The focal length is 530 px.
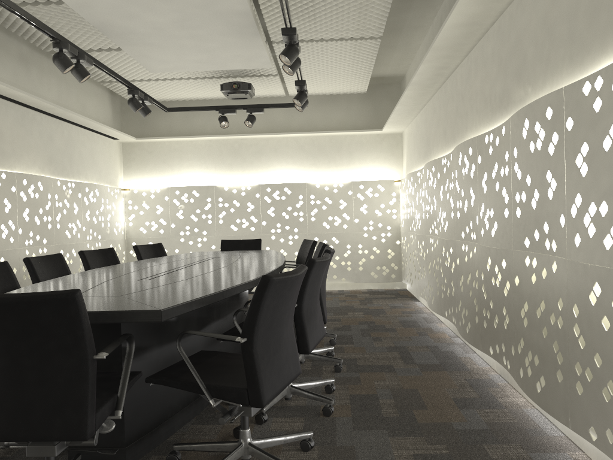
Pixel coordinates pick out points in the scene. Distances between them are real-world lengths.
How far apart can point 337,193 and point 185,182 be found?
2.02 metres

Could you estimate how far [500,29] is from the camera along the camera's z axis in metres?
2.93

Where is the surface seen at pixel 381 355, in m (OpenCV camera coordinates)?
(0.51, 0.85, 3.60)

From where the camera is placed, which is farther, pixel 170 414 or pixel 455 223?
pixel 455 223

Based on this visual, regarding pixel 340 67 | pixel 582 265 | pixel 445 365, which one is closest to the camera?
pixel 582 265

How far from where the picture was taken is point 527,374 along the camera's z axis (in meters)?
2.43

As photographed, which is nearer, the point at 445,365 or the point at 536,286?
the point at 536,286

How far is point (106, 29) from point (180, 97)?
3313mm

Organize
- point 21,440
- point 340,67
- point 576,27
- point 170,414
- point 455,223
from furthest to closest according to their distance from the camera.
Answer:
point 340,67
point 455,223
point 170,414
point 576,27
point 21,440

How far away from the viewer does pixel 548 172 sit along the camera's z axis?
2174 millimetres

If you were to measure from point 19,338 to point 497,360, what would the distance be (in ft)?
7.97

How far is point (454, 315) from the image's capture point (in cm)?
396

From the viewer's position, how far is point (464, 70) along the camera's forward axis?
3702 millimetres

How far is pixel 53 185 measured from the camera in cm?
517

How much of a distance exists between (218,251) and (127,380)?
323 cm

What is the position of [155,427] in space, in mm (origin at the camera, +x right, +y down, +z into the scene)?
(-633, 829, 2231)

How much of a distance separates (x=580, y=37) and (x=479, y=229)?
1.37 m

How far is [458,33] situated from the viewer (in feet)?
10.4

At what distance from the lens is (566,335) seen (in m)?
2.04

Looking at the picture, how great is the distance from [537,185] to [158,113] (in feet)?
18.9

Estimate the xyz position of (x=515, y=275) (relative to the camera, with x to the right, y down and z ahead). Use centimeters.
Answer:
(102, 22, 259)

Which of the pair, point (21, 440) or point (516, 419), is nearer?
point (21, 440)

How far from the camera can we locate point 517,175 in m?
2.52
